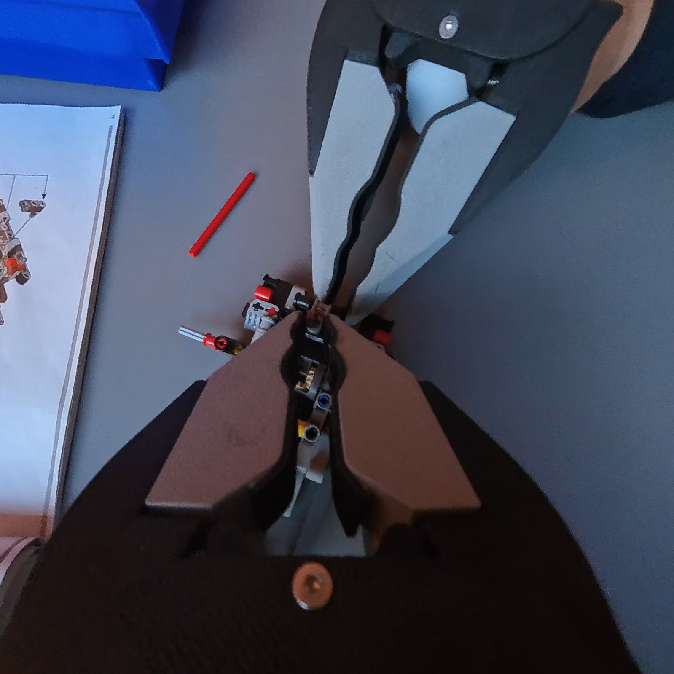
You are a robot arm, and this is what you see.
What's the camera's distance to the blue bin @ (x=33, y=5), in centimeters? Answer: Approx. 16.9 centimeters.
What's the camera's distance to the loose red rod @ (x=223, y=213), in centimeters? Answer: Approx. 20.0 centimeters.
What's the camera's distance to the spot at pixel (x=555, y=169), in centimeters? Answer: Approx. 22.5 centimeters.
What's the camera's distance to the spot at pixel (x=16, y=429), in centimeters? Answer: Approx. 16.6 centimeters.
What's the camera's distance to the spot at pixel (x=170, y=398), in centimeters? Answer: Approx. 18.0 centimeters.
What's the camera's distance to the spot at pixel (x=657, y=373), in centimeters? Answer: Approx. 20.0 centimeters.
